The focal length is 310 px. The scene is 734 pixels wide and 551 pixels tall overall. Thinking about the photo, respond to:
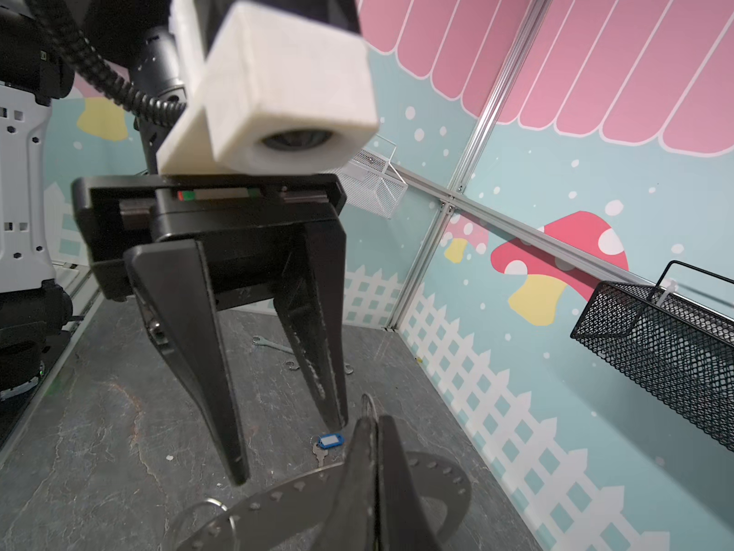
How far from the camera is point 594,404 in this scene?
52.1 centimetres

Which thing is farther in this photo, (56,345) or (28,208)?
(56,345)

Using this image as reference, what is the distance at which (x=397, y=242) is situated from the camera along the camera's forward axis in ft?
2.978

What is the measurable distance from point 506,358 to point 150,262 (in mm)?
707

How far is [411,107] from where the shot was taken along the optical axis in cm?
75.2

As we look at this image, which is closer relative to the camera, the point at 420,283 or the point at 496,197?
the point at 496,197

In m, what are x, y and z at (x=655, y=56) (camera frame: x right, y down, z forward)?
(0.524, -0.372, 0.527)

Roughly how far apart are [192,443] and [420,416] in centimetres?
43.0

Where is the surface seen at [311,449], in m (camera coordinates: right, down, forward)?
(-0.088, 0.259, 0.504)

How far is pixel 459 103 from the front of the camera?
790mm

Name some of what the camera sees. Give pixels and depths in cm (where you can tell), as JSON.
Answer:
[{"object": "blue-tagged key", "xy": [326, 443], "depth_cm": 51.7}, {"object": "wrenches", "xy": [265, 342]}]

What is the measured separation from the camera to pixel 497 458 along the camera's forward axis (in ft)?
2.135

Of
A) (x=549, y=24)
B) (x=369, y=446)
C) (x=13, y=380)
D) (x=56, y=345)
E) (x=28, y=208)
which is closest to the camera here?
(x=369, y=446)

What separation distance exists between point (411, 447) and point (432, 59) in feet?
2.640

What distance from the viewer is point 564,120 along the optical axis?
65.7 centimetres

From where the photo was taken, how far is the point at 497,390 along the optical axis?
68.1 cm

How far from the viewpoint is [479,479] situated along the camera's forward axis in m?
0.586

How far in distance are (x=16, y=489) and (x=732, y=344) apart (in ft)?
2.665
